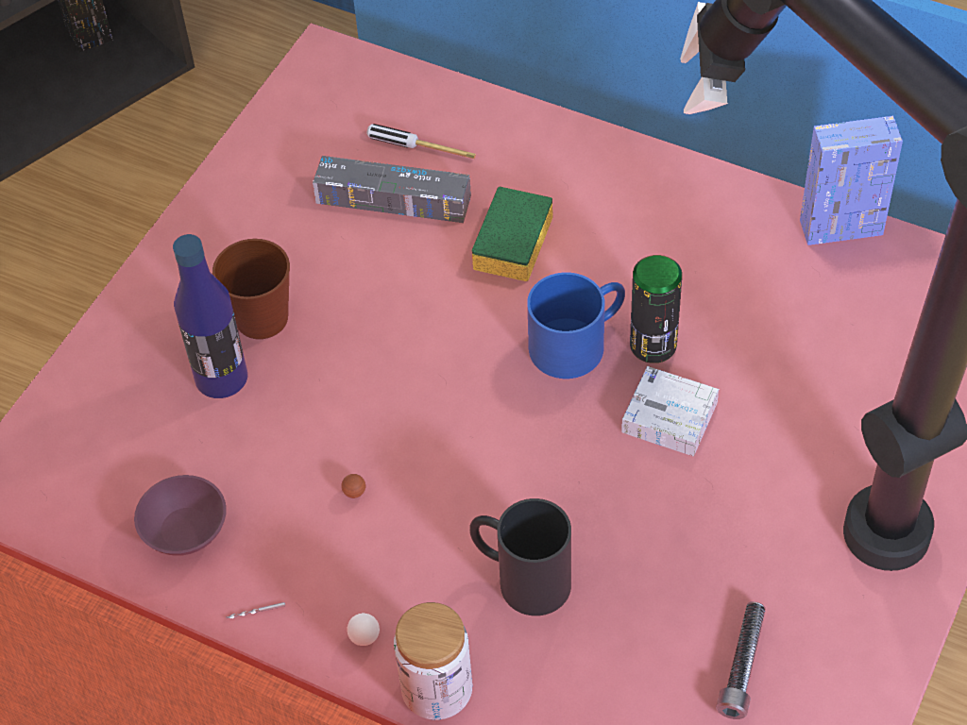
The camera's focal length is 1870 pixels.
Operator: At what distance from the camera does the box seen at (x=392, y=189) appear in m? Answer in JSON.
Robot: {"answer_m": 2.21}
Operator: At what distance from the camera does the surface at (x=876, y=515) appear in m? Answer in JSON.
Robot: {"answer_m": 1.89}
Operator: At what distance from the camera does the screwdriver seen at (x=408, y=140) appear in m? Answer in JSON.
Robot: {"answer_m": 2.28}
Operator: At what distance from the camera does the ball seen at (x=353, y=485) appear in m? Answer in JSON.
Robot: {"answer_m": 1.98}
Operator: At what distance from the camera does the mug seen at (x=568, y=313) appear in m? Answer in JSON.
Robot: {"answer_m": 2.12}
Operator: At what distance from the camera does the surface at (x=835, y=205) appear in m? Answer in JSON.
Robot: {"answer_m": 2.13}
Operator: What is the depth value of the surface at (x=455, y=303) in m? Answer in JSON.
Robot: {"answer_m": 2.15}
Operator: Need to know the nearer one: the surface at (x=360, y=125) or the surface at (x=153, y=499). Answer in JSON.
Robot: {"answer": "surface at (x=153, y=499)"}
